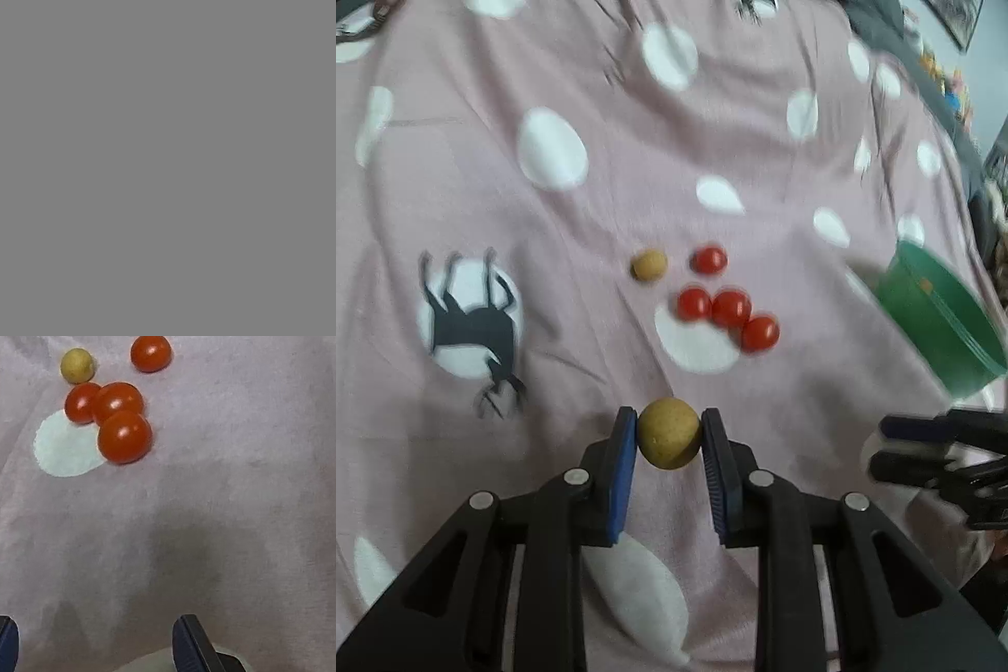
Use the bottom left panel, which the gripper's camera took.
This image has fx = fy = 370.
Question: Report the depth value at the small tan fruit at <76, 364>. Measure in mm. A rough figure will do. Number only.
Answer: 253

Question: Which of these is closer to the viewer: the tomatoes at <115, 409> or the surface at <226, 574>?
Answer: surface at <226, 574>

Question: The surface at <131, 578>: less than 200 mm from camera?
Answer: yep

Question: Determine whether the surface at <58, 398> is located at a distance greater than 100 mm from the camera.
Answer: yep

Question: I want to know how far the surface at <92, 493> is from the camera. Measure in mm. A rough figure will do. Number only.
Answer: 199

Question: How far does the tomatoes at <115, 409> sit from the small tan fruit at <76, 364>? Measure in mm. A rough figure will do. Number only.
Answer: 77

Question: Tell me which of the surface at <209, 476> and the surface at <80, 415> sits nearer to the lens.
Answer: surface at <209, 476>

